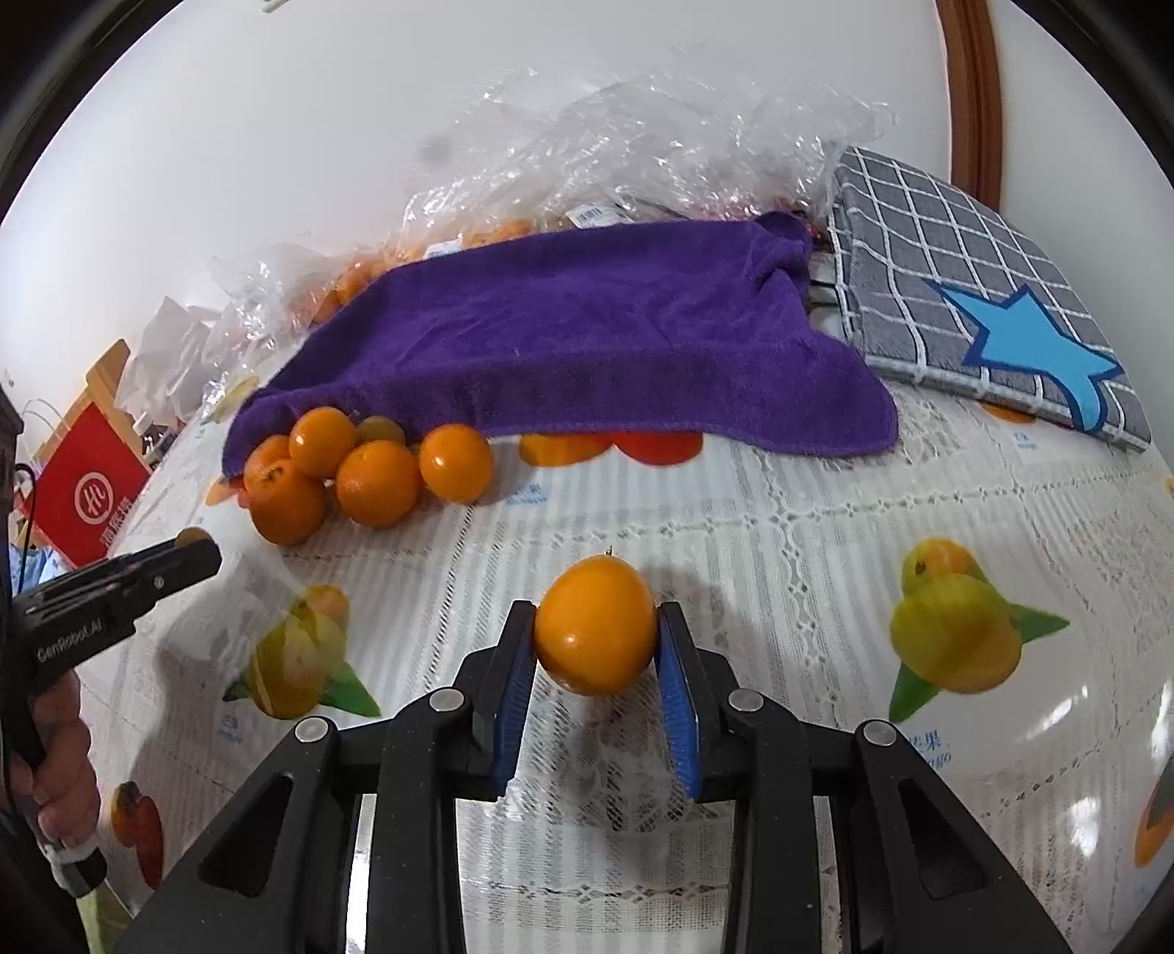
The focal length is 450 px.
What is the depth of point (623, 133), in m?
0.33
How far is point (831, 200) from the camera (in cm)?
26.4
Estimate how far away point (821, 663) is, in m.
0.12
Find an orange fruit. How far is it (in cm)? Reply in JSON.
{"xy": [594, 624], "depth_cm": 10.0}
